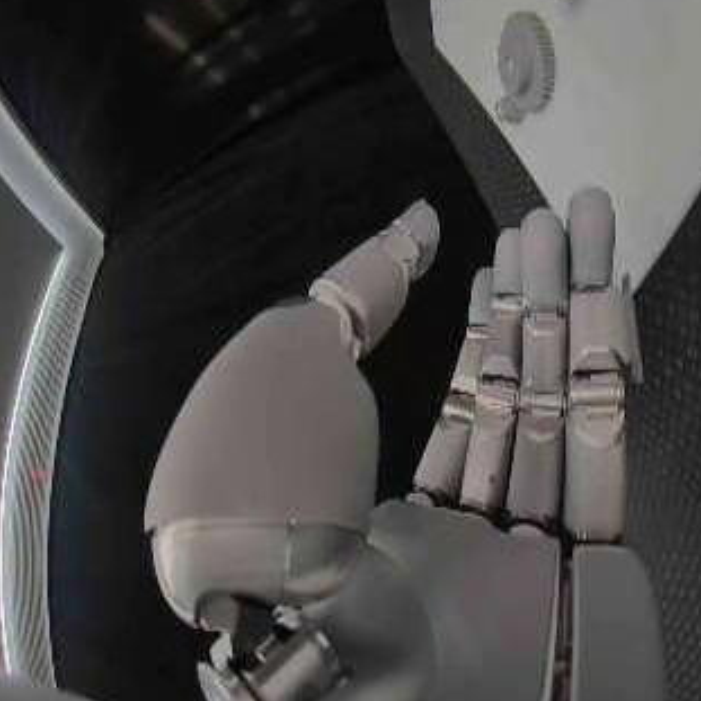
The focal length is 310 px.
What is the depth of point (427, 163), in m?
1.098
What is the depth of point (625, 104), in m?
0.120
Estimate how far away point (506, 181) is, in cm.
32.3
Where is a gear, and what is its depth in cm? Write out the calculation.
Position in the image: (524, 66)
Edge pixels: (525, 116), (528, 13)
Span in the image = sqrt((528 - 525)^2 + (116 - 13)^2) = 103 px
Physical span ≈ 6.3 cm
Distance from the camera = focal length * physical span / span in the image = 310 * 6.3 / 103 = 19.0 cm
